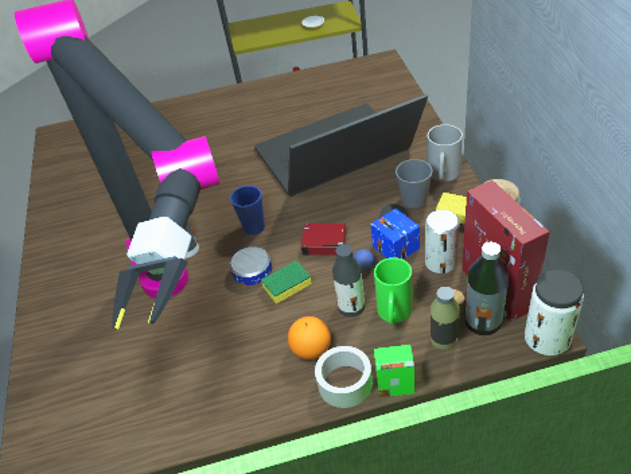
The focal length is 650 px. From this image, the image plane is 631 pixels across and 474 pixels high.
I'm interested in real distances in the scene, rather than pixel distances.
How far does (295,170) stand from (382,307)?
1.278 ft

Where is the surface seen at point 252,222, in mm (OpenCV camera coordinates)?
(-136, -30, 1426)

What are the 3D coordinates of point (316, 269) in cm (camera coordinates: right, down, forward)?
(0.4, 7.0, 136.0)

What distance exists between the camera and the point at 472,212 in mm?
1172

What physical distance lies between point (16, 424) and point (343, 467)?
2.520ft

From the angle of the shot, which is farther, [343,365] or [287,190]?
[287,190]

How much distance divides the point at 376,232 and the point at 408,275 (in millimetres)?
161

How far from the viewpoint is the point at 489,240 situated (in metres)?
1.16

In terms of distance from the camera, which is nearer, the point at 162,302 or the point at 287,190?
the point at 162,302

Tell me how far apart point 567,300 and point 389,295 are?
30.6 centimetres

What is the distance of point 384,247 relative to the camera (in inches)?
52.90

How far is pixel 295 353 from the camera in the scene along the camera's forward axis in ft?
3.85

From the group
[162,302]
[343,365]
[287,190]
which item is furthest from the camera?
[287,190]

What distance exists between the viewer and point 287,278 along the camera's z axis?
131.8 centimetres

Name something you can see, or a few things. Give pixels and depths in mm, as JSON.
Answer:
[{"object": "box", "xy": [510, 236], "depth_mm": 1080}, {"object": "cup", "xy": [249, 213], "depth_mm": 1402}]

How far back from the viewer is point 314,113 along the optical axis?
5.785 ft

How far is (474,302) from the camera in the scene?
113.7cm

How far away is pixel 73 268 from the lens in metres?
1.45
